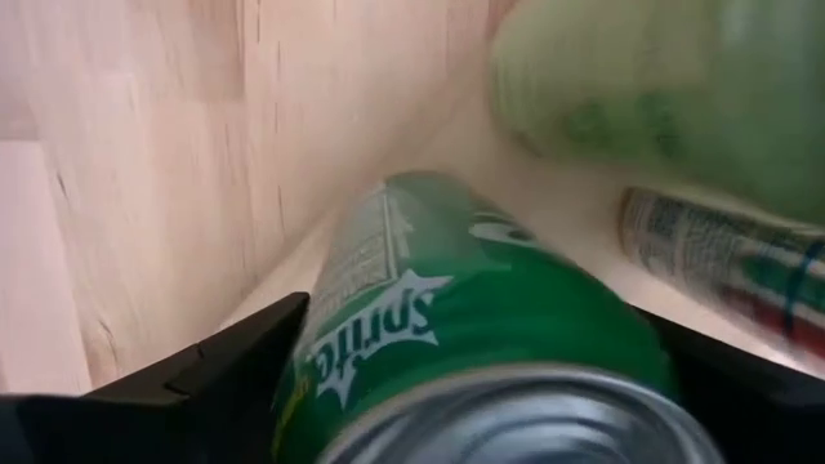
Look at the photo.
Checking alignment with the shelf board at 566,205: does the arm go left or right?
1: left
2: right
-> 2: right
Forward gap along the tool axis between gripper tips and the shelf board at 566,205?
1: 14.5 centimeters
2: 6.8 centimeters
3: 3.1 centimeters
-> 2: 6.8 centimeters
